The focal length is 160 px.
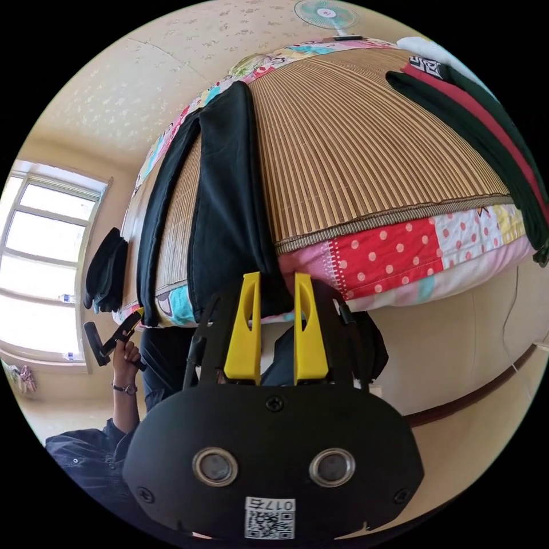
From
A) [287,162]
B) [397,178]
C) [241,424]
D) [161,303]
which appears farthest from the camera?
[161,303]

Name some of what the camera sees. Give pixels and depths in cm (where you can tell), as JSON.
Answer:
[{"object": "pants", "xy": [229, 189], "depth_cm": 19.6}, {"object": "window", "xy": [40, 269]}]

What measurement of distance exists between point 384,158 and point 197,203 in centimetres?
27.6

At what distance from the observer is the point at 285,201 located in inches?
6.21

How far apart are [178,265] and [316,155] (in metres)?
0.267

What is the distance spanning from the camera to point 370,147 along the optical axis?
0.118 metres

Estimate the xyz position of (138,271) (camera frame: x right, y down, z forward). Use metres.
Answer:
(-0.386, -0.025, 0.357)

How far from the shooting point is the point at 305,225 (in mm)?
144

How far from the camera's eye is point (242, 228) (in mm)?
174

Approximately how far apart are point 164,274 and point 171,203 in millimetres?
176

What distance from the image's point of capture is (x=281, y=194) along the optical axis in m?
0.161

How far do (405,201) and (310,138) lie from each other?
13.8 cm

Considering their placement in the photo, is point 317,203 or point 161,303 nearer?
point 317,203

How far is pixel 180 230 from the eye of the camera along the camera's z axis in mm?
265

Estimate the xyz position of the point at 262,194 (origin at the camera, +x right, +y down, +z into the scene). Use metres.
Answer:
(-0.014, -0.096, 0.167)

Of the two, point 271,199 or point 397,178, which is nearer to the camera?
point 397,178

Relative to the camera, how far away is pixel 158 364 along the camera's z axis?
1.234 feet

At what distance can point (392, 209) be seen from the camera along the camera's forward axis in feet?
0.357
